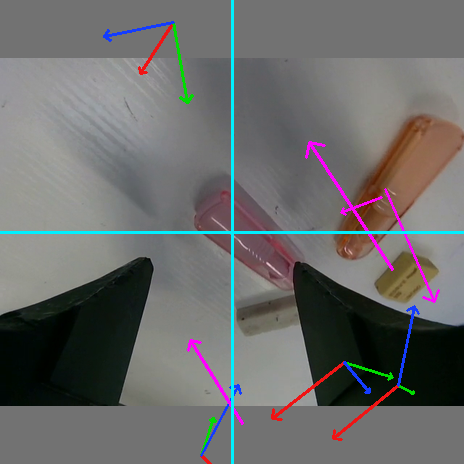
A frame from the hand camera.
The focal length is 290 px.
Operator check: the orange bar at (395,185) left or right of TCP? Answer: For the orange bar at (395,185), it's right.
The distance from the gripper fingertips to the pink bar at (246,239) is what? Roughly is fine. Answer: Around 2 cm to the pink bar at (246,239).
